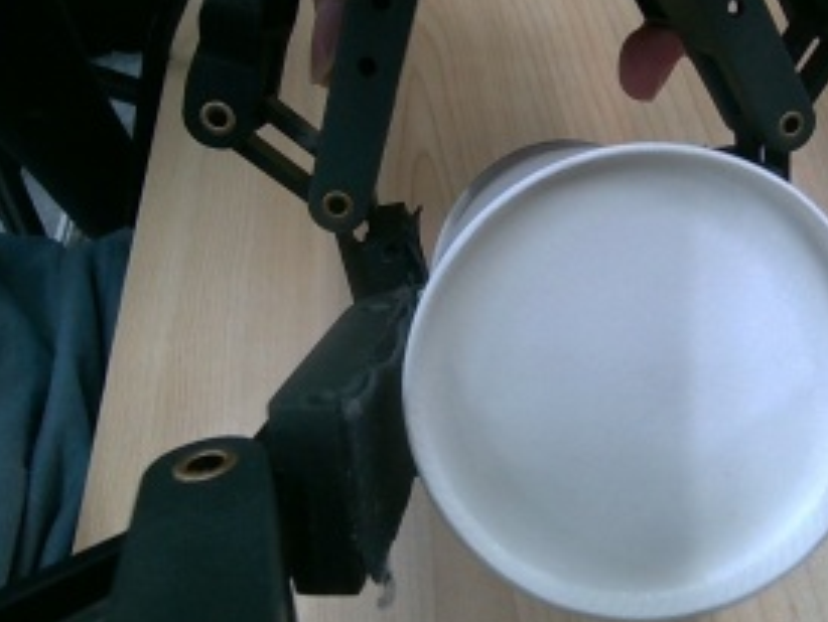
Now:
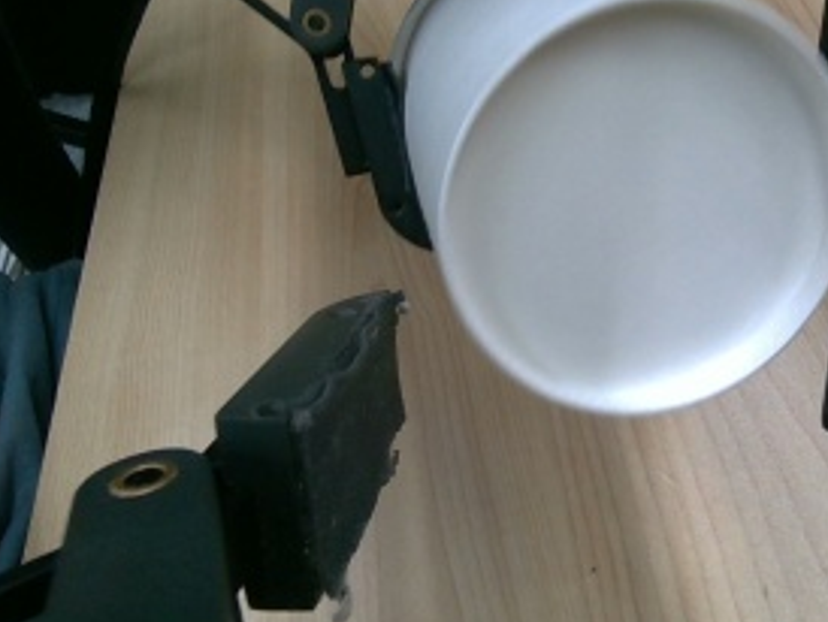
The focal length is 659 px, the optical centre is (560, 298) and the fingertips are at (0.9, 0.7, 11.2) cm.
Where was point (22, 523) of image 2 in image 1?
[71, 513]
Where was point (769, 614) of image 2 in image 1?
out of view
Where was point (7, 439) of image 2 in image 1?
[56, 423]
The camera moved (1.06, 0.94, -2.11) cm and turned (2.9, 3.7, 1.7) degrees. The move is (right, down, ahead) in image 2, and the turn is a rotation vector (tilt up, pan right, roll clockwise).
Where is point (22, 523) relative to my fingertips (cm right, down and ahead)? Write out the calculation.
In image 1: (71, 513)
Lens distortion: small
With the camera's turn undone = (71, 513) rotated by (-2.9, -3.7, -1.7) degrees = (-1, 579)
Shift in y = 579 - 523 = 56 px
Pixels from centre = 579 - 298 = 281 px
Depth = (focal length * move down - pixels from centre * move ahead) / shift = (659 * 0.94 - 281 * (-2.11)) / 56 = (619.46 - (-592.91)) / 56 = 1212.37 / 56 = 21.6 cm
Right of the camera ~ -17.8 cm
Down from the camera ~ 7.5 cm
From the fingertips = (right, down, depth) - fingertips = (-17.8, 7.5, 21.6) - (0.9, 0.7, 11.2) = (-18.7, 6.8, 10.4) cm
Between the fingers? no
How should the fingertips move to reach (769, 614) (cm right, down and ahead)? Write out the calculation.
In image 1: out of view, so can't triangulate
Estimated depth ~ 17.3 cm
Right of the camera = (x - centre x) * depth / focal length = (769 - 560) * 17.3 / 659 = 5.5 cm
Down from the camera = (y - centre y) * depth / focal length = (614 - 298) * 17.3 / 659 = 8.3 cm
From the fingertips = (right, down, depth) - fingertips = (5.5, 8.3, 17.3) - (0.9, 0.7, 11.2) = (4.6, 7.6, 6.1) cm
Between the fingers? no
